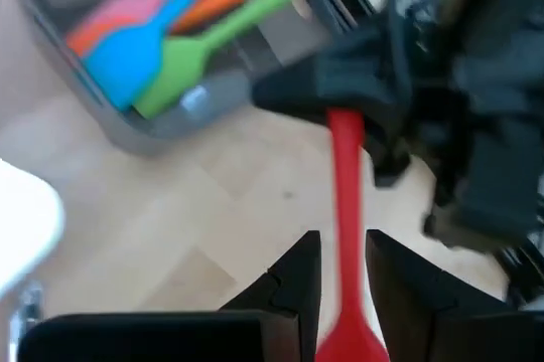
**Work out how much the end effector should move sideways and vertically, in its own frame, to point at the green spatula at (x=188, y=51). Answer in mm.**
Left by 102 millimeters, up by 66 millimeters.

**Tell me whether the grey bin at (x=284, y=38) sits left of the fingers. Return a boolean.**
True

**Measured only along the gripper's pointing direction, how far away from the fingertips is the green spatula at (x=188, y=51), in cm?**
16.5 centimeters.

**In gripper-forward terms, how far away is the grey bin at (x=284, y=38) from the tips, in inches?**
9.6 inches.

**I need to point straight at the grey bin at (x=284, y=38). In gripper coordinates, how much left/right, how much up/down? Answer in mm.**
Left by 36 millimeters, up by 81 millimeters.

